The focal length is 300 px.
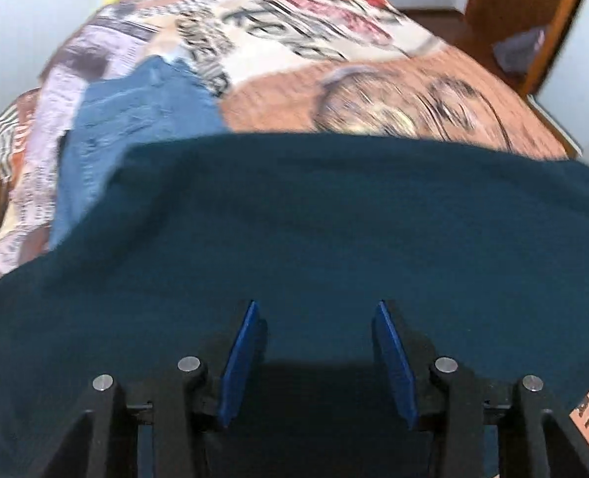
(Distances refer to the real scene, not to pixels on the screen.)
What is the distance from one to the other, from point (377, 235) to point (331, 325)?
0.054 metres

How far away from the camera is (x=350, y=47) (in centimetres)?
32.1

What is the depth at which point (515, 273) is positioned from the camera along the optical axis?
0.145 m

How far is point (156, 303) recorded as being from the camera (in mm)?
147

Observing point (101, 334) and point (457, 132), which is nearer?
point (101, 334)

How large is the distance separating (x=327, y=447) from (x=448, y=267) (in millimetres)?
108

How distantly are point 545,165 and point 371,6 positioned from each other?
0.396m

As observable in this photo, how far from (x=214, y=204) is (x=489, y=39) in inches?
89.37

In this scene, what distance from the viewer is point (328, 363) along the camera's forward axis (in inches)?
4.95

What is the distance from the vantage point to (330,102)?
24.9 cm

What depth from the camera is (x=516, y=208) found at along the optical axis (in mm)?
168

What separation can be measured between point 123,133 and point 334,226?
0.833 feet

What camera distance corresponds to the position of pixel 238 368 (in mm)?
81

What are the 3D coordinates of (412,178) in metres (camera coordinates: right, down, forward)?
(0.072, -0.037, 0.172)

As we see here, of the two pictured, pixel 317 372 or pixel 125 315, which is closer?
pixel 317 372

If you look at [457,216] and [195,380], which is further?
[457,216]

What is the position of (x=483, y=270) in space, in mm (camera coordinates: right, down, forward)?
(106, 18, 145)

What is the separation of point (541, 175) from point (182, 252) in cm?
27.1

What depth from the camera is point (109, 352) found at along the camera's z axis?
0.443 ft

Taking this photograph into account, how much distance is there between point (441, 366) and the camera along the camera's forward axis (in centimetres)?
7.0

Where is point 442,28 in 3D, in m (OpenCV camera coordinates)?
(0.934, -1.366, 1.428)

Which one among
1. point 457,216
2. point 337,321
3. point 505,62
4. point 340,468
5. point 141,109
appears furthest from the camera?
point 505,62

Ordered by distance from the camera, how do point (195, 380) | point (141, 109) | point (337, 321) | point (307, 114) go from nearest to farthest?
point (195, 380) < point (337, 321) < point (307, 114) < point (141, 109)
